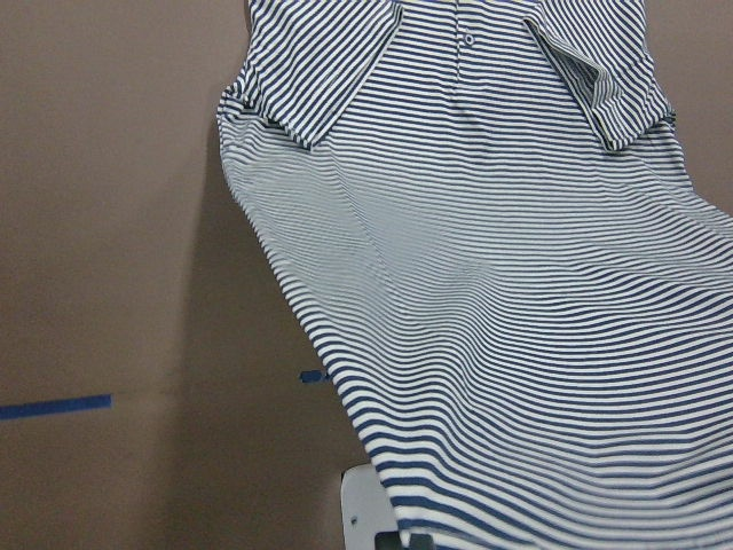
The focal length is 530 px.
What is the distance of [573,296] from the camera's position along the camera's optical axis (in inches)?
15.37

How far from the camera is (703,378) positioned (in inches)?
13.09

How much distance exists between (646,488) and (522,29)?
1.404 feet

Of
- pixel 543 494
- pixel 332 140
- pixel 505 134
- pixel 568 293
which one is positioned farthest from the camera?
pixel 505 134

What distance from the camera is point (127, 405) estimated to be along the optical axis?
1.355 feet

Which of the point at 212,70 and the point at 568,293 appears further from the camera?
the point at 212,70

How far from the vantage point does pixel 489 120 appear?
0.50m

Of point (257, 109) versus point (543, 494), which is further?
point (257, 109)

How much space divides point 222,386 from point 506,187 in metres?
0.31

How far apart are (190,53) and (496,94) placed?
0.27m

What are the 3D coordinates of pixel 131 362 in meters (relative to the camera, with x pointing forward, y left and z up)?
(0.414, 0.183, -0.066)

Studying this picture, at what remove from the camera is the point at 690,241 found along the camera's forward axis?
480mm

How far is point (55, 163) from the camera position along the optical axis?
0.40m

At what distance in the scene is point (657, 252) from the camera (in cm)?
45.9

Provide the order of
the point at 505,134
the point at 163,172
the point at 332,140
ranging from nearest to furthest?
the point at 163,172 < the point at 332,140 < the point at 505,134

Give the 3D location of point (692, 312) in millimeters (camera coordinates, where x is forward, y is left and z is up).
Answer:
(388, -238, -25)

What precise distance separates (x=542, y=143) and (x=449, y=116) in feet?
0.32

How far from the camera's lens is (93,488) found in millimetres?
406

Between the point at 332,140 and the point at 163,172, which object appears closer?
the point at 163,172

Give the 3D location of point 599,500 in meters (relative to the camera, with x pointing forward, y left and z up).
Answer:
(0.222, -0.097, -0.093)

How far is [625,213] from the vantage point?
0.51 m

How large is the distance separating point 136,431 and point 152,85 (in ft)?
0.89

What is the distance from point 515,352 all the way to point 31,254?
0.35m
